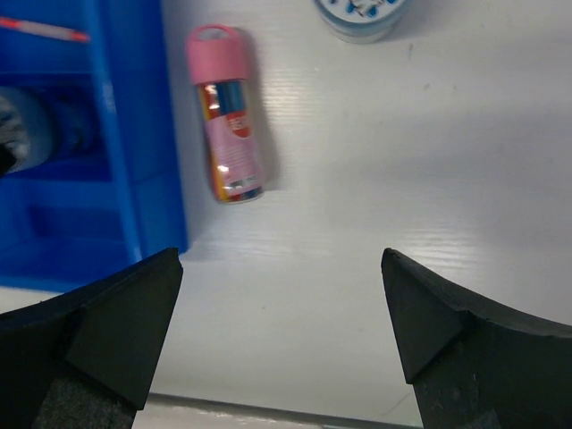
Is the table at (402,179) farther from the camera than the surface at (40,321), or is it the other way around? The table at (402,179).
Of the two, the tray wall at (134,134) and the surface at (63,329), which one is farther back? The tray wall at (134,134).
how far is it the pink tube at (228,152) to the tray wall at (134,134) Approximately 68 mm.
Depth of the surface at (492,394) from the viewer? Approximately 67 mm.
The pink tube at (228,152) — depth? Approximately 267 mm.
